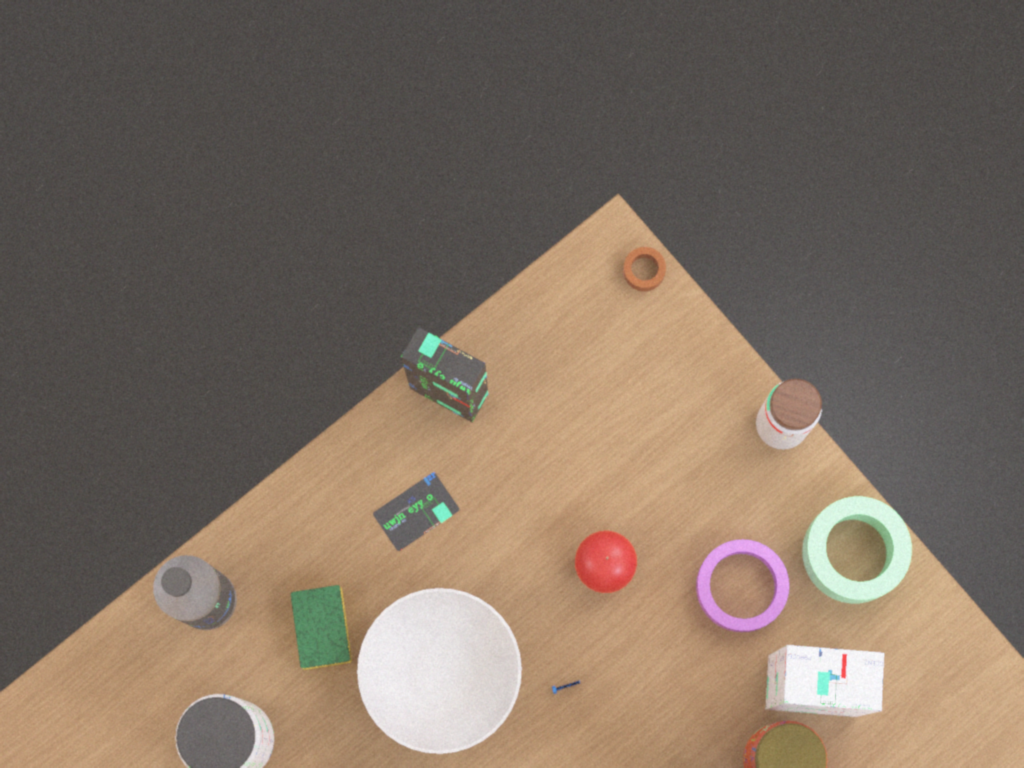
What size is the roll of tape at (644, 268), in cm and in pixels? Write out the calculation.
True span ≈ 5.2 cm
Edge pixels: (644, 247), (644, 291)
Span in the image = 291 − 247 = 44 px
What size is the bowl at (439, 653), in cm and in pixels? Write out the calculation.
True span ≈ 17.9 cm
Edge pixels: (439, 588), (439, 752)
Span in the image = 752 − 588 = 164 px
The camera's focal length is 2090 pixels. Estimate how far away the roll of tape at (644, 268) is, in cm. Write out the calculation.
Distance from the camera = focal length × true span / span in the image = 2090 × 5.2 / 44 = 247.0 cm
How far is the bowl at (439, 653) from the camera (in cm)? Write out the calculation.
Distance from the camera = focal length × true span / span in the image = 2090 × 17.9 / 164 = 228.1 cm
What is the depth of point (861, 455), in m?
3.348
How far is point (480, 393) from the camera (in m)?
2.330
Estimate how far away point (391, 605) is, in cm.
230.4
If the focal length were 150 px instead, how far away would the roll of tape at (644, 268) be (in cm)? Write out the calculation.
Distance from the camera = focal length × true span / span in the image = 150 × 5.2 / 44 = 17.7 cm
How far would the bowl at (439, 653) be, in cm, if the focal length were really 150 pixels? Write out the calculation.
Distance from the camera = focal length × true span / span in the image = 150 × 17.9 / 164 = 16.4 cm
